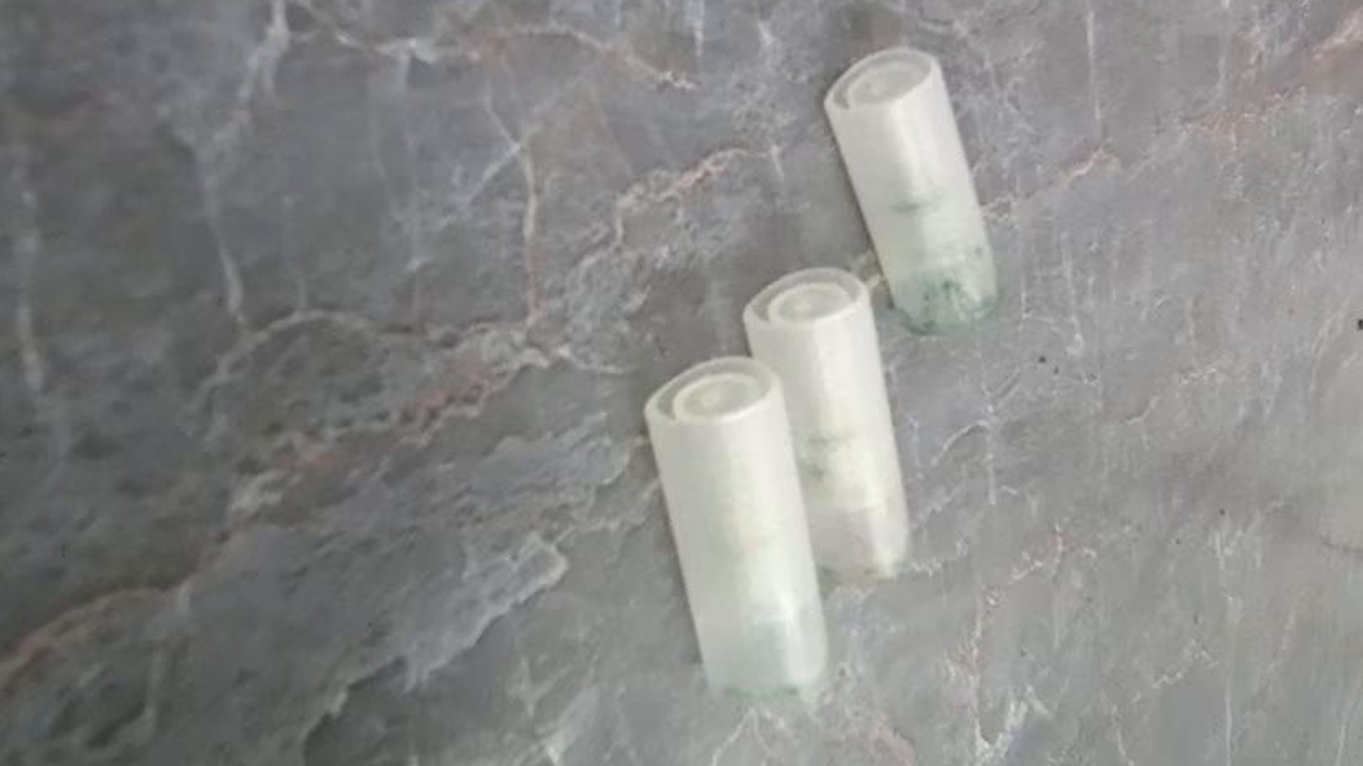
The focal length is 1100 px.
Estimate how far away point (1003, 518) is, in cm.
19.4
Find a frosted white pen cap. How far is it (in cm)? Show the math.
Position in the image: (893, 107)
Edge pixels: (872, 55), (954, 327)
Size in the image = √((954 − 872)² + (327 − 55)²) = 284 px
Actual size ≈ 3.7 cm
Distance = focal length × actual size / size in the image = 1100 × 3.7 / 284 = 14.3 cm
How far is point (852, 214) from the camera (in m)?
0.153
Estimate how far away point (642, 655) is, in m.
0.127
